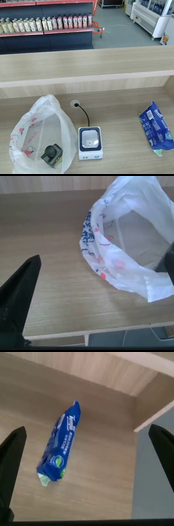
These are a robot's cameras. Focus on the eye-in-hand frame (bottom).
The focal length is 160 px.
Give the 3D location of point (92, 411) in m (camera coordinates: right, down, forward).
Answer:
(0.018, -0.092, 0.528)

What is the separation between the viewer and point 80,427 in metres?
0.492

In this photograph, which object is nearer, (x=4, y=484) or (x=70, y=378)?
(x=4, y=484)

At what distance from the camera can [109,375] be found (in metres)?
0.535

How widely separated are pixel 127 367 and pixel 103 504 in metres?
0.412

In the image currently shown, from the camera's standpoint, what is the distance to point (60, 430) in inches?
14.26

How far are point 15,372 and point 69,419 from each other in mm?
287

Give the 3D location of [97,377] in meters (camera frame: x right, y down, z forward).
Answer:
(0.035, -0.212, 0.547)

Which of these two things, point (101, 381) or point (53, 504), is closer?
point (53, 504)

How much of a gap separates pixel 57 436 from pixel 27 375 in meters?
0.280

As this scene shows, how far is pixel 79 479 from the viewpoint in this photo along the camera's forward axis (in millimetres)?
432

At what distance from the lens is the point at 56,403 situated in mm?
497

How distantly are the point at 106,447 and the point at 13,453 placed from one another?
413mm

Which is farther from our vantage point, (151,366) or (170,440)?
(151,366)

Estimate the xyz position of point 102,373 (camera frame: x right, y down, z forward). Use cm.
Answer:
(5.2, -21.7, 53.2)

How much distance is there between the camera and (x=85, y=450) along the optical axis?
470 mm

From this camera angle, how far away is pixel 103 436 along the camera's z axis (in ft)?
1.654

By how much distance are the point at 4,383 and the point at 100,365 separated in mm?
309

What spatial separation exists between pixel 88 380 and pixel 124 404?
0.503 ft

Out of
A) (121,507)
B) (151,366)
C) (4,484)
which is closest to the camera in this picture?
(4,484)

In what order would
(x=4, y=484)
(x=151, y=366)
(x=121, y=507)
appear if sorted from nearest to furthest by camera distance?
(x=4, y=484) → (x=151, y=366) → (x=121, y=507)

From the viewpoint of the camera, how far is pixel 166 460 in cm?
10.1

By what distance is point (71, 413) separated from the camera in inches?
14.78
